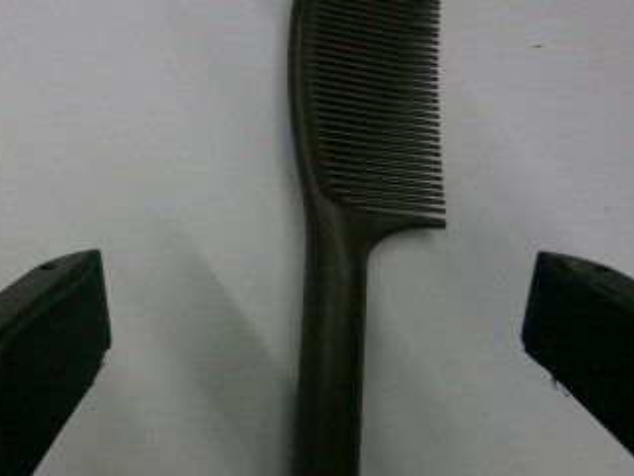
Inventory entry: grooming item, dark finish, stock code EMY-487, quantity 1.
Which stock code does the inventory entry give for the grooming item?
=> The stock code given is EMY-487.
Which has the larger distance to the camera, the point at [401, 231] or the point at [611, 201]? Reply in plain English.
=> The more distant is the point at [611, 201].
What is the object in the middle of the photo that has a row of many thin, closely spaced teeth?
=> A comb
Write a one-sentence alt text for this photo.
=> A dark comb with fine teeth lies on a pale surface between two black gripper fingers.
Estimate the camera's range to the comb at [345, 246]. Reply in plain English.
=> The depth is 126 millimetres.
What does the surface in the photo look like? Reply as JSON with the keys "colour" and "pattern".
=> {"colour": "pale grey or white", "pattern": "plain"}
